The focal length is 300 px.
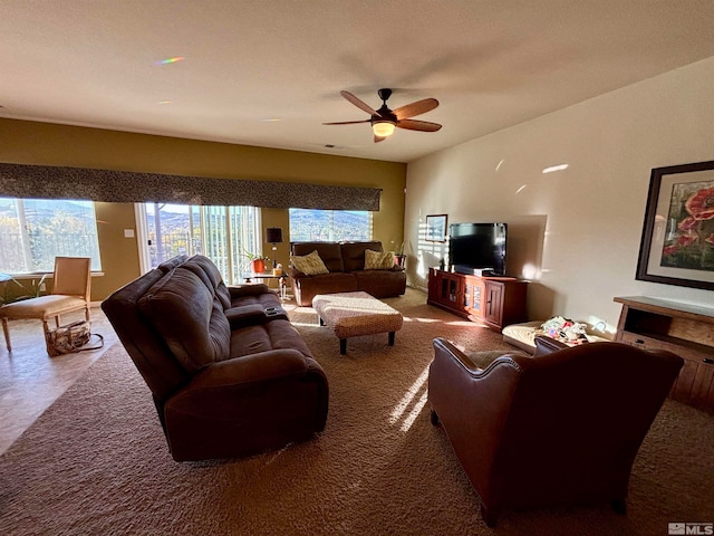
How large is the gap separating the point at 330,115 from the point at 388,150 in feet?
6.23

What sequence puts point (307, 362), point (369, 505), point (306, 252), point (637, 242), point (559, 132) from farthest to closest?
point (306, 252) > point (559, 132) > point (637, 242) > point (307, 362) > point (369, 505)

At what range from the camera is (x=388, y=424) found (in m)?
1.93

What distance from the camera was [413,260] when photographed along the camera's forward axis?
615 centimetres

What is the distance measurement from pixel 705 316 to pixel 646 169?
136cm

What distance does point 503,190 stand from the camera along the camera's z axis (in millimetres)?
4051

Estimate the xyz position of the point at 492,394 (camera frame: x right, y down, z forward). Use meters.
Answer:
(0.51, 0.48, 1.12)

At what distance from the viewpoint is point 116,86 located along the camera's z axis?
2840mm

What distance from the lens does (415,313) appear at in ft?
14.1

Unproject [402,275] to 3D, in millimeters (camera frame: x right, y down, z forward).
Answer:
(796, 128, 5203)

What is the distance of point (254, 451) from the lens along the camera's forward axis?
1.65 m

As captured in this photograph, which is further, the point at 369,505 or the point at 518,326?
the point at 518,326

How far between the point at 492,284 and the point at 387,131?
7.14 feet

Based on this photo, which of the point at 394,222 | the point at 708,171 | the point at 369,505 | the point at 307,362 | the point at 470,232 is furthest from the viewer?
the point at 394,222

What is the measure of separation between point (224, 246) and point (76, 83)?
2754mm

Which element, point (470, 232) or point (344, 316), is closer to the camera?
point (344, 316)

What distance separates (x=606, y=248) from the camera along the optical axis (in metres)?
2.93

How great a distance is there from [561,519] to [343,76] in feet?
10.7

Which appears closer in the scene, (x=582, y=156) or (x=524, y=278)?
(x=582, y=156)

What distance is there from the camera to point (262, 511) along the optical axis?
4.42 ft

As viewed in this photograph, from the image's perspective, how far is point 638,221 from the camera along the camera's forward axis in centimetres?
268

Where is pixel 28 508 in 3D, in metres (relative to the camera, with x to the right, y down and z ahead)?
(-1.50, 1.10, 1.35)

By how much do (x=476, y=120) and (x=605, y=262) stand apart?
2175mm
